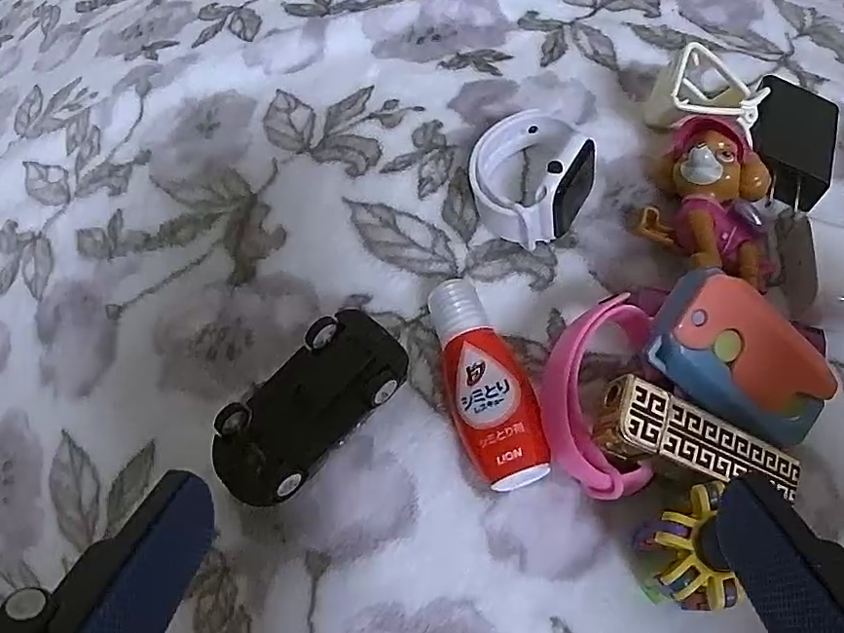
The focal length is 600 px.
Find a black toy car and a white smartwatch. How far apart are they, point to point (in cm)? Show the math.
Black toy car: at (348, 367), depth ≈ 18.9 cm
White smartwatch: at (553, 187), depth ≈ 21.3 cm
Offset across the image ≈ 9.4 cm
Depth offset = 21.3 - 18.9 = 2.4 cm
Straight-line distance = sqrt(offset across the image^2 + depth offset^2) = sqrt(9.4^2 + 2.4^2) = 9.7 cm
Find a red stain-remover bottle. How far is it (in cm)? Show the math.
Location: (494, 407)
Edges: (448, 397), (522, 370)
Apparent size = sqrt((522 - 448)^2 + (397 - 370)^2) = 79 px
Real size ≈ 2.6 cm
Depth = focal length * real size / apparent size = 600 * 2.6 / 79 = 19.7 cm
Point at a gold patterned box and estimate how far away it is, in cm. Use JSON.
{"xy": [645, 425], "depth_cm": 16.4}
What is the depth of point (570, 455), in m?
0.17
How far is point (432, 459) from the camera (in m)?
0.20
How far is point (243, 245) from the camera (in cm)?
24.3
